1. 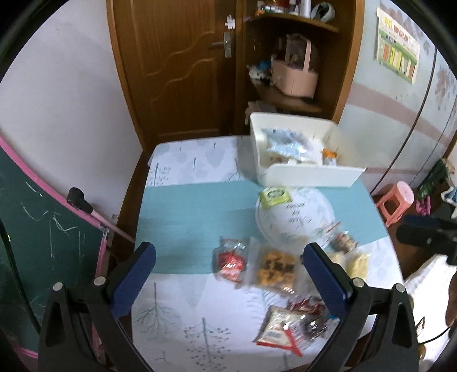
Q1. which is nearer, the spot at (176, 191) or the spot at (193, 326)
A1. spot at (193, 326)

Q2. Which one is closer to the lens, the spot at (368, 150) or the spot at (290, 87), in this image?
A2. spot at (290, 87)

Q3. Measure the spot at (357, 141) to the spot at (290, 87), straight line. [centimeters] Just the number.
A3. 48.2

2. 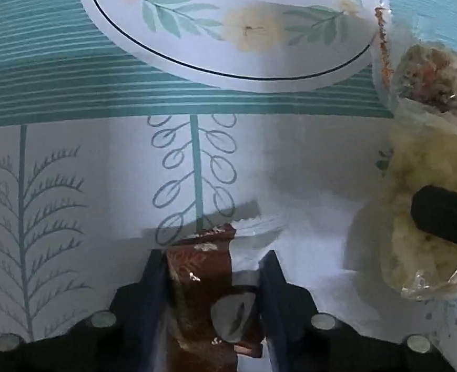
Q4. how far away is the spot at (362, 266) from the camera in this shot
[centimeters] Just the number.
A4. 14.0

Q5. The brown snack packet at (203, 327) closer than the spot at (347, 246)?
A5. yes

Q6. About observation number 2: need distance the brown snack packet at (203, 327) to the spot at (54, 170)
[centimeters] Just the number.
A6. 9.0

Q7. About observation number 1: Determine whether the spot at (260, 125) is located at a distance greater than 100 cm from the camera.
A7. no

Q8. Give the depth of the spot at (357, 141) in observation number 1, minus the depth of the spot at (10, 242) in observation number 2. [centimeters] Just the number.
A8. 63.1

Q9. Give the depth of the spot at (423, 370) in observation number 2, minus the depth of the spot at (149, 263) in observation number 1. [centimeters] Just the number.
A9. -3.9

